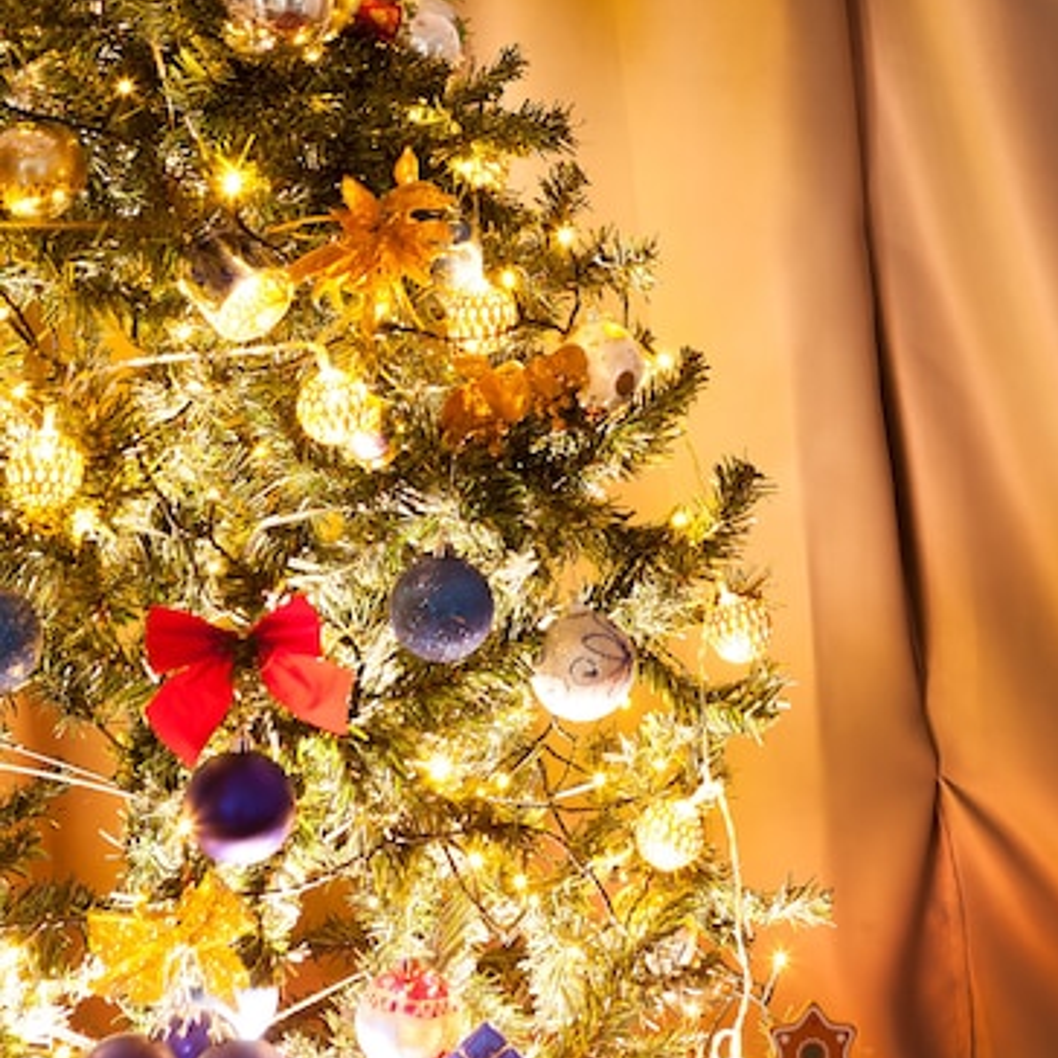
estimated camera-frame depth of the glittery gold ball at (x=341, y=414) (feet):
5.1
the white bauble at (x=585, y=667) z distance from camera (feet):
5.2
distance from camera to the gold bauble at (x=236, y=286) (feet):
5.0
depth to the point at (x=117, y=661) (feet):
5.3
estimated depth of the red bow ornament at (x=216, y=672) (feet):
4.9
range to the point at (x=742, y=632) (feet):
5.6
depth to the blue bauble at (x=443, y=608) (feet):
5.0
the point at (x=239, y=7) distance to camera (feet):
5.0
